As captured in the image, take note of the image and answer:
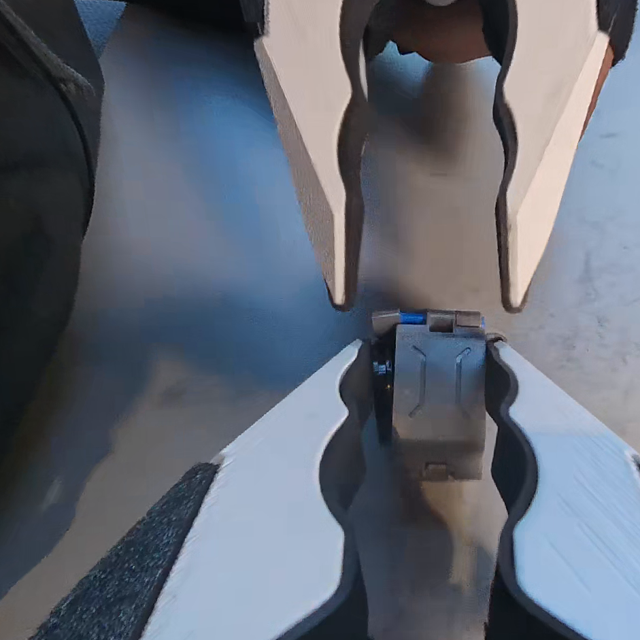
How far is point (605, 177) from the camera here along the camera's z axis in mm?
205

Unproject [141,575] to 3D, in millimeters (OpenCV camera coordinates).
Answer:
(-23, 35, 76)

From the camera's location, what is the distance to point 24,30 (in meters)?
0.23

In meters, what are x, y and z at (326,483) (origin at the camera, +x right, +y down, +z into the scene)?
(0.002, 0.028, 0.091)

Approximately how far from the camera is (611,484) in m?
0.08

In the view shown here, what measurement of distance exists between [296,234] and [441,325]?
87 mm

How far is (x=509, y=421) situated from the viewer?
3.81 inches

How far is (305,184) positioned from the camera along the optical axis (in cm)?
14.7

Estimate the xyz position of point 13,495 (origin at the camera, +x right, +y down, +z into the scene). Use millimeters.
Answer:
(-89, 55, 183)

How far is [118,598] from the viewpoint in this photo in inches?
2.86

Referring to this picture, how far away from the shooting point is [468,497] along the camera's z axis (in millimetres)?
152

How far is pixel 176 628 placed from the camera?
0.07 m

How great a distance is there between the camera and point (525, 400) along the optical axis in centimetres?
10.3
